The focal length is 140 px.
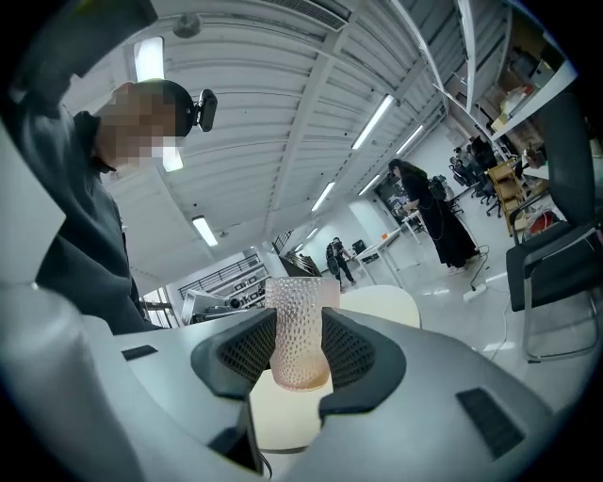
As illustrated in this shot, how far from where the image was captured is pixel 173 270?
11.443ft

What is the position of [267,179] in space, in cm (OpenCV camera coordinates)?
(-64.1, -118.8, 272.9)

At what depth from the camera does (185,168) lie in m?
1.531

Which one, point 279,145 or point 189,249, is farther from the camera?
point 189,249

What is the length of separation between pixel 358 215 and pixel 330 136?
341.4cm

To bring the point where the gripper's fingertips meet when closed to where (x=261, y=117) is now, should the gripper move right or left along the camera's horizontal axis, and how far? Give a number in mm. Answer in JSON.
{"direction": "left", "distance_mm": 491}

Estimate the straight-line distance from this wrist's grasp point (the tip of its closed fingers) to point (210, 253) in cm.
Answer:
444.4

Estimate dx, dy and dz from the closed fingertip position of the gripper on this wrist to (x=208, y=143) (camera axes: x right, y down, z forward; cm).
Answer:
(-116.2, -127.9, 135.5)

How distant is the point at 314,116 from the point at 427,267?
10.207 feet

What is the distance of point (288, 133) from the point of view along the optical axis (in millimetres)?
1997

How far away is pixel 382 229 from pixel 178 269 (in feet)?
23.874

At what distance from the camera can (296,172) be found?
9.958 ft

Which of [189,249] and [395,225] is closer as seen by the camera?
[189,249]

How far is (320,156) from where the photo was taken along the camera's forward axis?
2939 mm

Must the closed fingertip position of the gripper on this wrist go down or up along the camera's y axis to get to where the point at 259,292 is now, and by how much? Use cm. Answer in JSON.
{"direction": "down", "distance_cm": 153.6}

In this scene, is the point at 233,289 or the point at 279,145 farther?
the point at 233,289

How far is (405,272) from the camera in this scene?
7.585ft

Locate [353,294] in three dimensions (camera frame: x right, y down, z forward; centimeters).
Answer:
(37.0, 38.0, 88.1)

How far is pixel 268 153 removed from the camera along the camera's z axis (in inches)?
86.31

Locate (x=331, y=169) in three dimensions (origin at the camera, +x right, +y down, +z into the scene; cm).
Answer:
(89.2, -186.5, 363.1)

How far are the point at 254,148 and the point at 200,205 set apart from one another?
4.703 feet

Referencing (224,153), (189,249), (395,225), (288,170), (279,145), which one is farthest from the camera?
(395,225)

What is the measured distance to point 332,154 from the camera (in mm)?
3061

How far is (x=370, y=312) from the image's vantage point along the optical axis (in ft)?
1.780

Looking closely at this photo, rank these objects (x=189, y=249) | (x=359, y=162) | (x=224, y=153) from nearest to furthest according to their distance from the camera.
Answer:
1. (x=224, y=153)
2. (x=189, y=249)
3. (x=359, y=162)

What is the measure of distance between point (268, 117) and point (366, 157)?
3.521 meters

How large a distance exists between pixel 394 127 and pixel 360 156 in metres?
1.356
